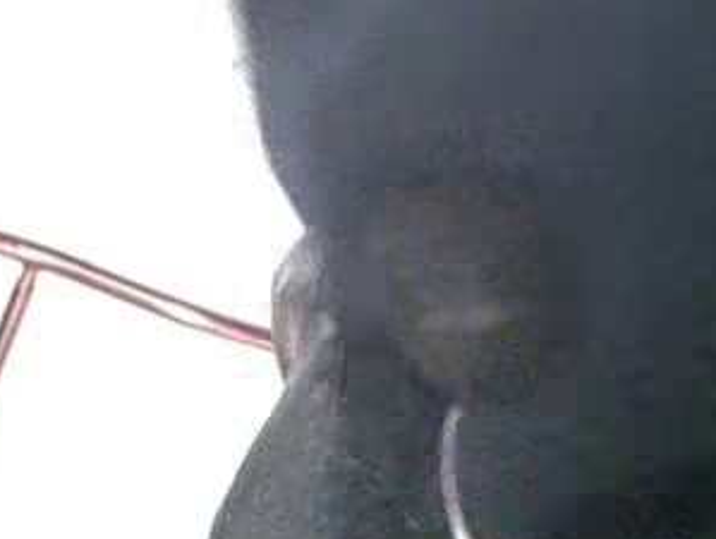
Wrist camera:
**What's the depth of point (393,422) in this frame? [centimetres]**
Approximately 7.1 centimetres

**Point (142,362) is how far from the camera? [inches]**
Approximately 35.3 inches

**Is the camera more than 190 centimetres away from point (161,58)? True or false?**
False

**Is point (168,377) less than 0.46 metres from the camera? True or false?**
False

